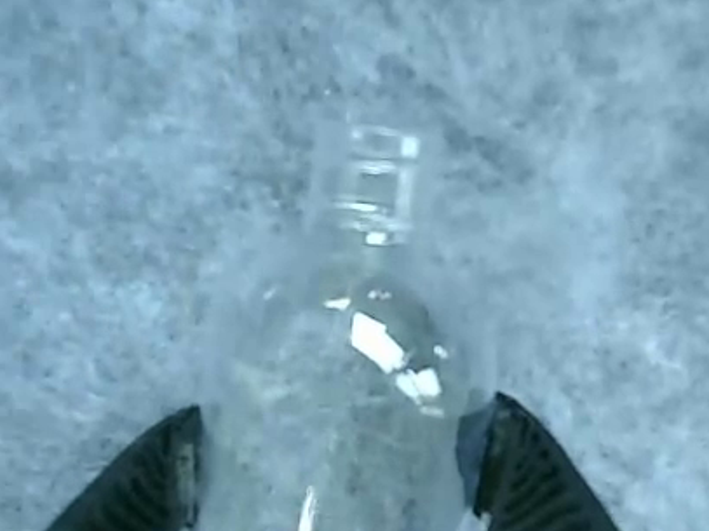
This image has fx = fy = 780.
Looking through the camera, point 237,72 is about 4.5 inches away.
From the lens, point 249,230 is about 4.7 inches away.
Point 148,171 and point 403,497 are 2.5 inches apart.
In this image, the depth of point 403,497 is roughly 4.7 inches.
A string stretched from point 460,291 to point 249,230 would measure 1.3 inches.
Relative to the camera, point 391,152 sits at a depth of 4.6 inches.
